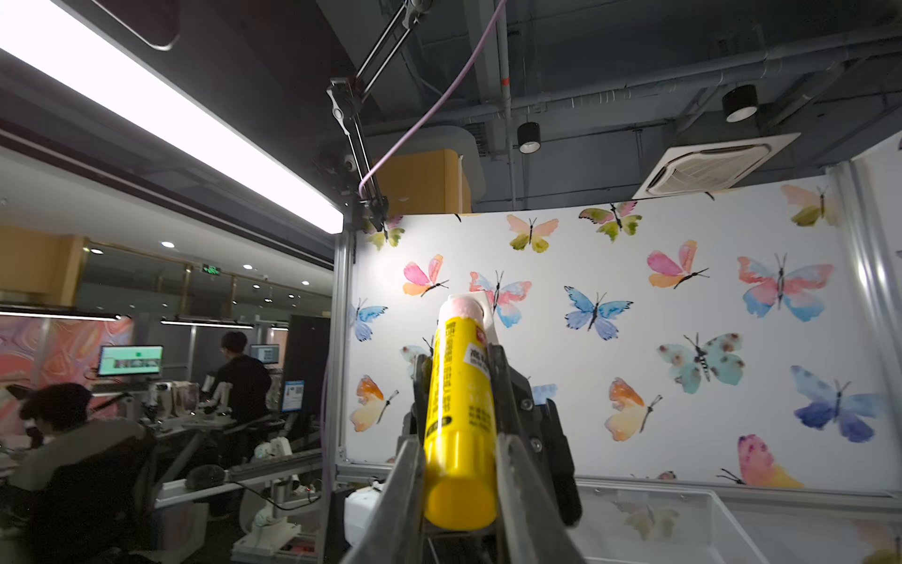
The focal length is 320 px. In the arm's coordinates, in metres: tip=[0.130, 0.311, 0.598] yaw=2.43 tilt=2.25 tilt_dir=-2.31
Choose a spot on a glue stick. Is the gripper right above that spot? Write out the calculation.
Glue stick: at (458, 443)
Where the gripper would land: (455, 460)
Error right in the picture ≈ 0.001 m
Error up in the picture ≈ -0.003 m
Picture right, in the arm's axes = (cos(yaw), sin(yaw)) = (cos(2.43), sin(2.43)) = (-0.757, 0.653)
Picture up, in the arm's axes = (-sin(yaw), cos(yaw)) = (-0.653, -0.757)
Move = error right * picture right + error up * picture up = 0.001 * (-0.757, 0.653) + (-0.003) * (-0.653, -0.757) = (0.001, 0.003) m
Goal = tip + move = (0.130, 0.311) + (0.001, 0.003) = (0.131, 0.314) m
Distance to move = sqrt(0.001^2 + 0.003^2) = 0.003 m
Lined up (within 0.02 m)? 0.003 < 0.02, so yes
